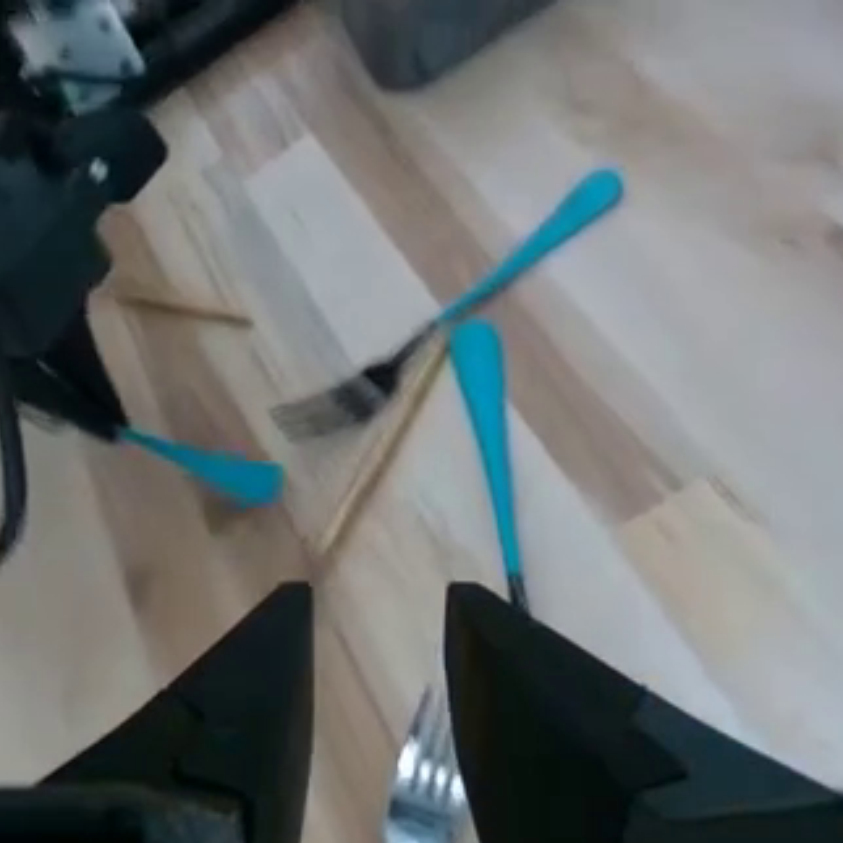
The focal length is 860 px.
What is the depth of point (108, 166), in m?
0.318
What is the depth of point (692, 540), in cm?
27.8
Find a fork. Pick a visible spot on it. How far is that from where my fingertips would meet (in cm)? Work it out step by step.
Where the fingertips would meet: at (386, 621), depth ~ 10.9 cm
Fork: at (425, 802), depth ~ 27.6 cm
Forward = object depth - fingertip depth = 27.6 - 10.9 = 16.7 cm
Right of the fingertips ~ 2.9 cm
Down from the fingertips ~ 8.7 cm
Total distance = sqrt(forward**2 + right**2 + down**2) = sqrt(16.7**2 + 2.9**2 + 8.7**2) = 19.1 cm
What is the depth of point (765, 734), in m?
0.246
